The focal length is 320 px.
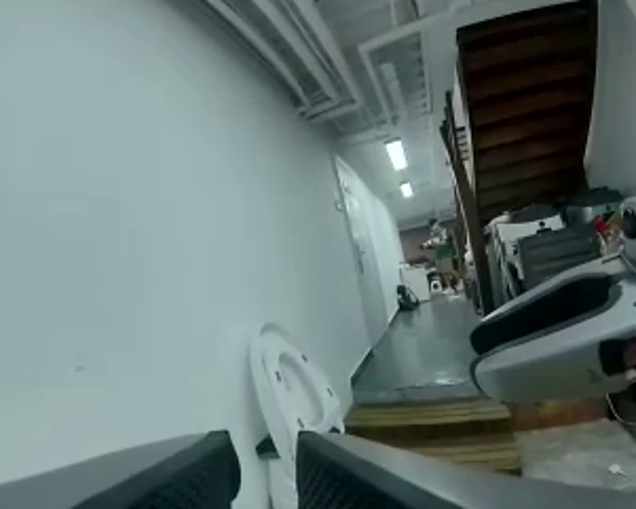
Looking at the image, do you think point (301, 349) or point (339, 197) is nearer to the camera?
point (301, 349)

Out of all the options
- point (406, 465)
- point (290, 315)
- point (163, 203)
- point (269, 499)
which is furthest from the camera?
point (290, 315)

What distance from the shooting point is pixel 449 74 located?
9.471 ft

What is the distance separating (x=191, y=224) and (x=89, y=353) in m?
0.577

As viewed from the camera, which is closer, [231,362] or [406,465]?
[406,465]

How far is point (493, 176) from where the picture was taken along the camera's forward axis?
3.410 meters

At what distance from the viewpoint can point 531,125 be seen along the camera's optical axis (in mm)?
2853

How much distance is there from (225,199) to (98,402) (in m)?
0.941

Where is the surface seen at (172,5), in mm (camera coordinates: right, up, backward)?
(-672, 1266, -1258)

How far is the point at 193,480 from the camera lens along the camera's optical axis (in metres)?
0.072

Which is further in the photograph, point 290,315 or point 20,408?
point 290,315

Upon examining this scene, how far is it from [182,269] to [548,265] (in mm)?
2096

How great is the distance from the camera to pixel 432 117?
372.2 cm

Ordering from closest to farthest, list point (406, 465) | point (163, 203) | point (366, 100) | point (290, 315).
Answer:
point (406, 465), point (163, 203), point (290, 315), point (366, 100)

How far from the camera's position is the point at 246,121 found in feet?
5.572

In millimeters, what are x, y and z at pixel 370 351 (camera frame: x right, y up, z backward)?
(539, -959, -3103)

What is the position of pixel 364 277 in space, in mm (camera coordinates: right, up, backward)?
(505, -249, -3463)

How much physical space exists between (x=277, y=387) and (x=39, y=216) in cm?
88.9

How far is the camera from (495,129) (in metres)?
2.929

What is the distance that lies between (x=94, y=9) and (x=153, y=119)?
466 millimetres

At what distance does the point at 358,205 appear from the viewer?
393.9 centimetres

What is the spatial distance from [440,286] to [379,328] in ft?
7.225

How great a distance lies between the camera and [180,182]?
1.051 metres
